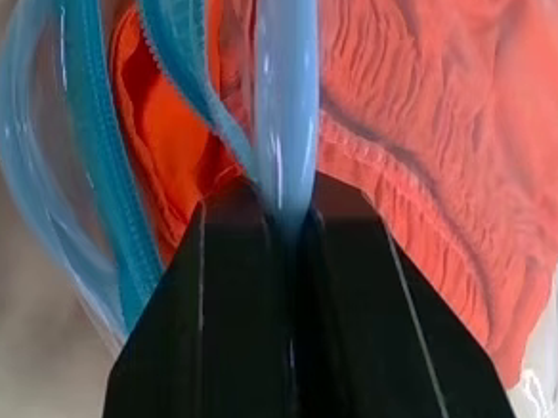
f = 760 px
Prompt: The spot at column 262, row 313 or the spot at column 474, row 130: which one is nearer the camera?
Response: The spot at column 262, row 313.

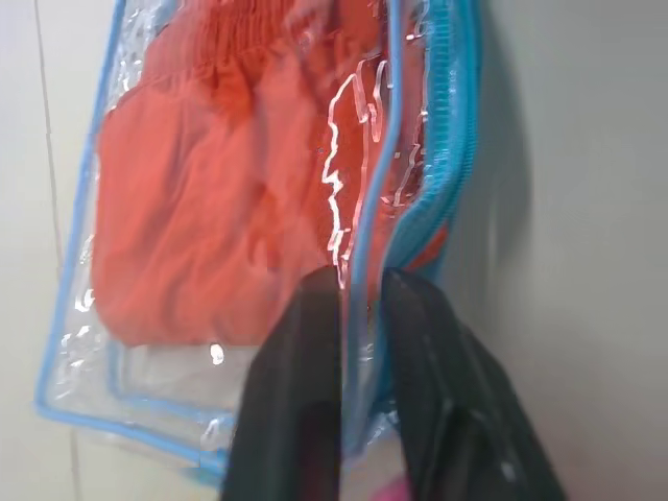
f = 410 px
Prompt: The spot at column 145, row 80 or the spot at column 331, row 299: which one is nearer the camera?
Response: The spot at column 331, row 299.

